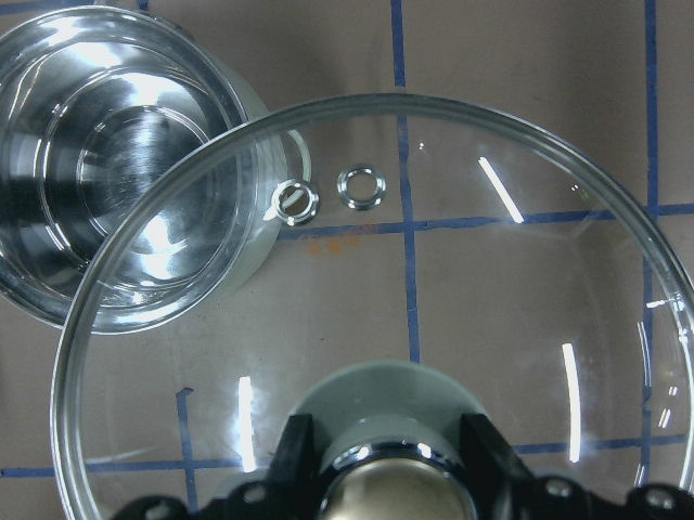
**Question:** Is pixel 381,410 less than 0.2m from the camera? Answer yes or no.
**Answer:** yes

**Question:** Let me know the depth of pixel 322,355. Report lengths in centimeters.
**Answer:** I'd say 51.2cm.

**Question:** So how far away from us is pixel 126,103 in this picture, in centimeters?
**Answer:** Approximately 44.5cm.

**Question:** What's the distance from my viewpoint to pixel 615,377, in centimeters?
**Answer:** 50.5cm from the camera.

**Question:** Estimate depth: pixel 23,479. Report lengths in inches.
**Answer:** The depth is 21.2in.

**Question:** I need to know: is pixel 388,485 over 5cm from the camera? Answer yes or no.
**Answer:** yes

